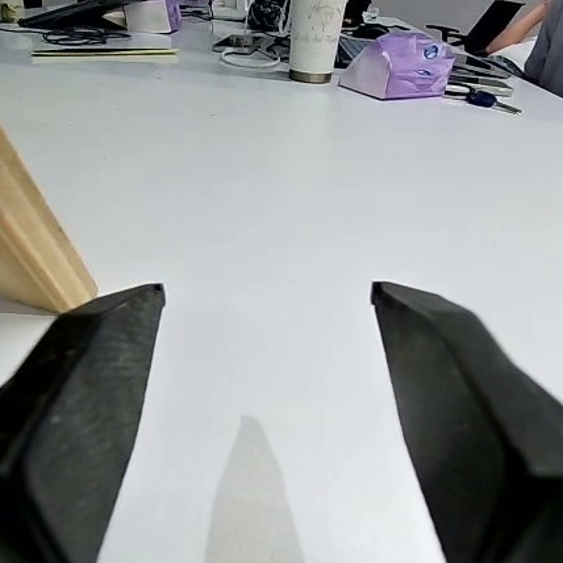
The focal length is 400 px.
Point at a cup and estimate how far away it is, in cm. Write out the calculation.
Position in the image: (318, 3)
Opposite edges: (291, 5), (345, 8)
Apparent size = √((345 − 291)² + (8 − 5)²) = 54 px
Physical size ≈ 6.9 cm
Distance = focal length × physical size ÷ apparent size = 400 × 6.9 ÷ 54 = 51.1 cm
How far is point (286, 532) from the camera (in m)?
0.116
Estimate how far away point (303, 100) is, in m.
0.488
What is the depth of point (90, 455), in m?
0.066
